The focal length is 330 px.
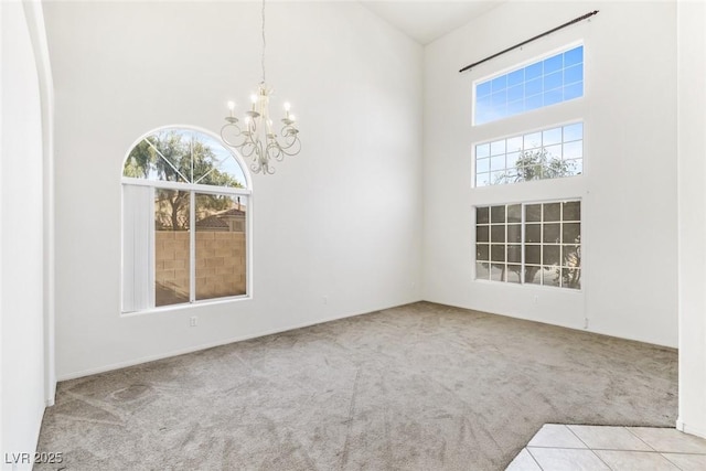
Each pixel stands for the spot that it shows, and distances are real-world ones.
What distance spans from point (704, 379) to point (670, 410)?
59 cm

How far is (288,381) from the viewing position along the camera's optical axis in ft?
10.7

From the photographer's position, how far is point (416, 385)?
317 cm

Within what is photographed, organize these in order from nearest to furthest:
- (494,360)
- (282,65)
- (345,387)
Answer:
(345,387), (494,360), (282,65)

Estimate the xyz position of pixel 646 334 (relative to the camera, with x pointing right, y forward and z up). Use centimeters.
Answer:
(395, 443, -133)

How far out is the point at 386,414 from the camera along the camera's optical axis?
104 inches

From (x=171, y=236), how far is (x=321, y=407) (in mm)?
2774

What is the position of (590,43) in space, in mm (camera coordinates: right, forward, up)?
(3582, 4973, 2892)

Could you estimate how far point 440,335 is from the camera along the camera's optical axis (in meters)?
4.73

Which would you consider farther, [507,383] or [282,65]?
[282,65]

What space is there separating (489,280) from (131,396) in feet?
18.5

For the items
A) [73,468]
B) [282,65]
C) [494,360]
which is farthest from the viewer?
[282,65]

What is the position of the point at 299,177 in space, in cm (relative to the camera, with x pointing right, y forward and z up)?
(-83, 510, 90)

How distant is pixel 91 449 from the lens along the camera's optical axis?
222 centimetres

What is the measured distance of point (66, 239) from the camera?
129 inches

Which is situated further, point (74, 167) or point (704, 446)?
point (74, 167)

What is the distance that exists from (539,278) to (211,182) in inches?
212

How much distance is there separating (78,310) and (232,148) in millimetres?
2488

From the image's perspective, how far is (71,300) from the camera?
3.30 m

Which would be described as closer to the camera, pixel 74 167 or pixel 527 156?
pixel 74 167

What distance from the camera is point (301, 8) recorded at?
203 inches

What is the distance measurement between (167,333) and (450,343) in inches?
139

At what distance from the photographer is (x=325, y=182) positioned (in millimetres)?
5453
